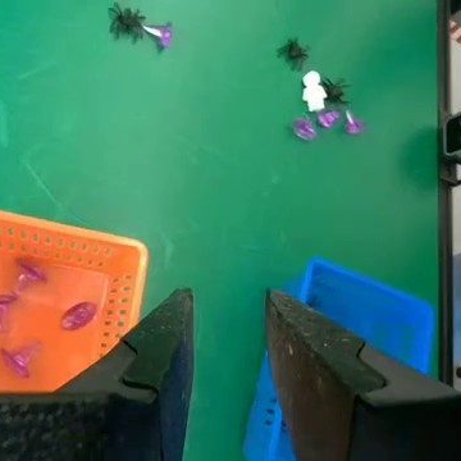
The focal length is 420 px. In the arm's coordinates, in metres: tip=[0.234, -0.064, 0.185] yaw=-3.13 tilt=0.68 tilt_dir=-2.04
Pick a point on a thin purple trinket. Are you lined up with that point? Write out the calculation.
Thin purple trinket: pixel (80, 314)
Where the gripper would land if lowered vertically: (121, 324)
Gap right in the image ≈ -0.023 m
Gap up in the image ≈ 0.007 m
Image right, in the arm's axes = (cos(yaw), sin(yaw)) = (cos(-3.13), sin(-3.13)) = (-1.000, -0.012)
Image up, in the arm's axes = (-sin(yaw), cos(yaw)) = (0.012, -1.000)
Move = gap right × image right + gap up × image up = -0.023 × (-1.000, -0.012) + 0.007 × (0.012, -1.000) = (0.023, -0.007) m
Goal = tip + move = (0.234, -0.064) + (0.023, -0.007) = (0.257, -0.071) m
Length of the move = √(0.023² + (-0.007)²) = 0.024 m
Lined up (within 0.02 m)? 0.024 ≥ 0.02, so no
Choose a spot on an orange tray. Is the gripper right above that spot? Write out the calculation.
Orange tray: pixel (91, 261)
Where the gripper would land if lowered vertically: (121, 324)
Gap right in the image ≈ -0.020 m
Gap up in the image ≈ 0.039 m
Image right, in the arm's axes = (cos(yaw), sin(yaw)) = (cos(-3.13), sin(-3.13)) = (-1.000, -0.012)
Image up, in the arm's axes = (-sin(yaw), cos(yaw)) = (0.012, -1.000)
Move = gap right × image right + gap up × image up = -0.020 × (-1.000, -0.012) + 0.039 × (0.012, -1.000) = (0.020, -0.039) m
Goal = tip + move = (0.234, -0.064) + (0.020, -0.039) = (0.254, -0.103) m
Length of the move = √(0.020² + (-0.039)²) = 0.044 m
Lined up (within 0.02 m)? 0.044 ≥ 0.02, so no
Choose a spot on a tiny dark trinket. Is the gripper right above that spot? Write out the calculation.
Tiny dark trinket: pixel (293, 51)
Where the gripper would land if lowered vertically: (121, 324)
Gap right in the image ≈ 0.154 m
Gap up in the image ≈ 0.248 m
Image right, in the arm's axes = (cos(yaw), sin(yaw)) = (cos(-3.13), sin(-3.13)) = (-1.000, -0.012)
Image up, in the arm's axes = (-sin(yaw), cos(yaw)) = (0.012, -1.000)
Move = gap right × image right + gap up × image up = 0.154 × (-1.000, -0.012) + 0.248 × (0.012, -1.000) = (-0.151, -0.250) m
Goal = tip + move = (0.234, -0.064) + (-0.151, -0.250) = (0.083, -0.314) m
Length of the move = √((-0.151)² + (-0.250)²) = 0.292 m
Lined up (within 0.02 m)? 0.292 ≥ 0.02, so no
